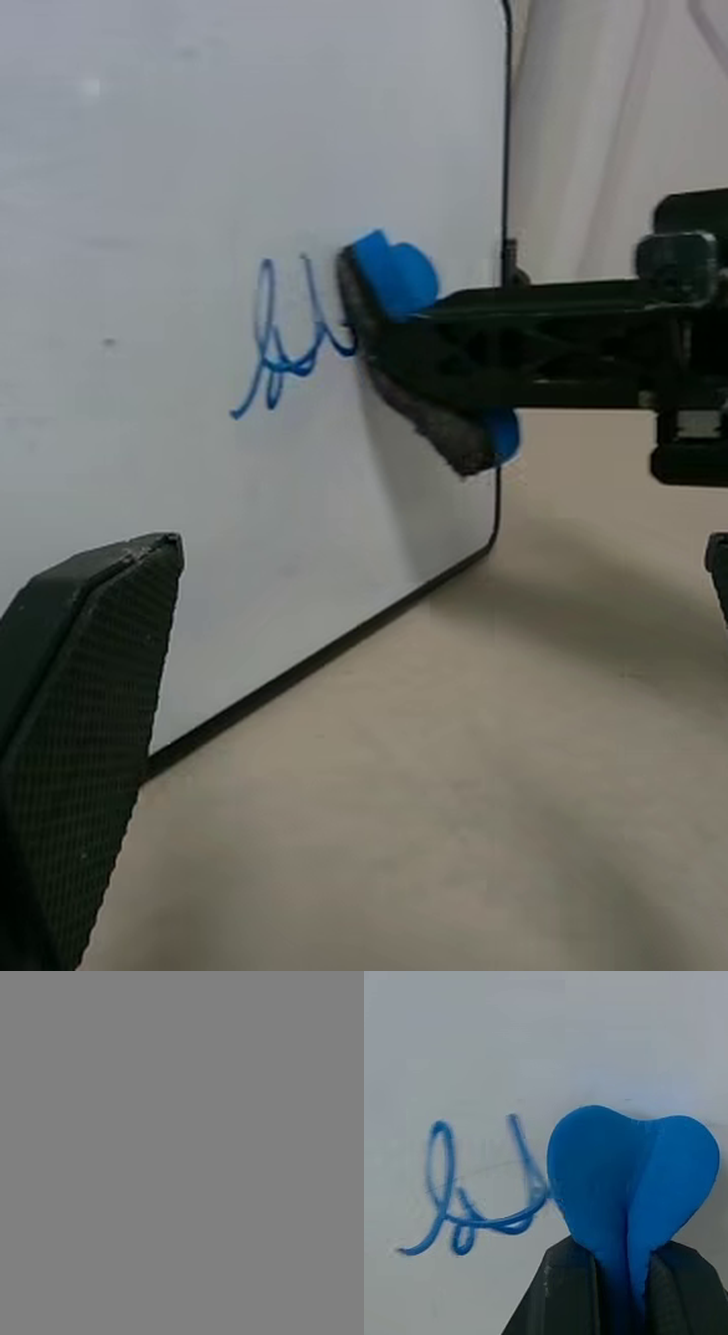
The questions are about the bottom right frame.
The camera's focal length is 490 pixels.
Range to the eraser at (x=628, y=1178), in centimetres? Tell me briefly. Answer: 9.0 cm from the camera.
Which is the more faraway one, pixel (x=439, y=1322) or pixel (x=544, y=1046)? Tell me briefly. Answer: The farther one is pixel (x=439, y=1322).
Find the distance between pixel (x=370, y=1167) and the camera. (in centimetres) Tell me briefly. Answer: Close to 11.2 cm.
